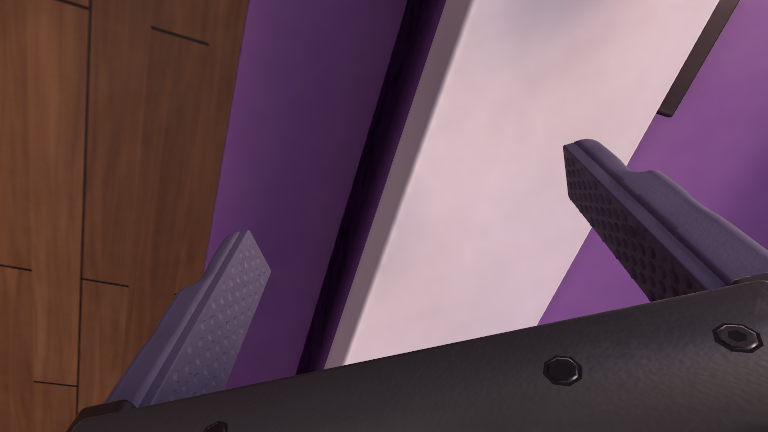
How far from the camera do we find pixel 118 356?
1.416 meters

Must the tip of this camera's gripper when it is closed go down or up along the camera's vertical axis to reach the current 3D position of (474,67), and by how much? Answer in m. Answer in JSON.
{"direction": "up", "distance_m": 0.059}

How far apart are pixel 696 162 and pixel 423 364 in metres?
0.266

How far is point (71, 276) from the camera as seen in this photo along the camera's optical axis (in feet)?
4.170

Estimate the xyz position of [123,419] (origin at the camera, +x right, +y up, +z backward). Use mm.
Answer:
(-44, -34, -72)

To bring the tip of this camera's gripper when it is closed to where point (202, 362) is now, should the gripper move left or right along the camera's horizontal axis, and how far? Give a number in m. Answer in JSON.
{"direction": "left", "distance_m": 0.054}

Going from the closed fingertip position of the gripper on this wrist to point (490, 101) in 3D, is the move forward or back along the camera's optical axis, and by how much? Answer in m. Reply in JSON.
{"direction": "forward", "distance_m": 0.029}

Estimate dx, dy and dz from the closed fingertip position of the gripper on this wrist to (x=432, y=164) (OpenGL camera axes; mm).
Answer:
(14, 22, -38)

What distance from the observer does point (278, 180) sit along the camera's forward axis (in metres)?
0.332

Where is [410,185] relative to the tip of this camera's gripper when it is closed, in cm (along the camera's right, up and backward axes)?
(0.5, 1.3, -4.1)

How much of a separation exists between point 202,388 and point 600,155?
0.126 metres

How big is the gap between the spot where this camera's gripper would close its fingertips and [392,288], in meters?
0.075

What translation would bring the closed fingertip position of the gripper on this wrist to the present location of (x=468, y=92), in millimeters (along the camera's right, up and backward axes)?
(28, 50, -26)

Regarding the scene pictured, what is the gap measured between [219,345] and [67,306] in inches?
59.99

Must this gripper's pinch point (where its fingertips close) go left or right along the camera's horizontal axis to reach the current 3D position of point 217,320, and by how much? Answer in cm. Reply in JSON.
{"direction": "left", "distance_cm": 5.5}

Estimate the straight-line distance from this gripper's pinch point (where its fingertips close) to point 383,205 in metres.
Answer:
0.074

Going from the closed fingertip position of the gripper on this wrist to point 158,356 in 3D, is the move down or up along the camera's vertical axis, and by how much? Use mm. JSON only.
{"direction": "down", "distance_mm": 35}

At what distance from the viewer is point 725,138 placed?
0.249 m

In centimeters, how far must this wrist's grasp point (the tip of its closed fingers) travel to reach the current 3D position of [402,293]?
7.8

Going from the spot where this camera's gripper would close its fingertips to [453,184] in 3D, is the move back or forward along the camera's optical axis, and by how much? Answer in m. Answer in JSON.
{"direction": "forward", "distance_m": 0.044}
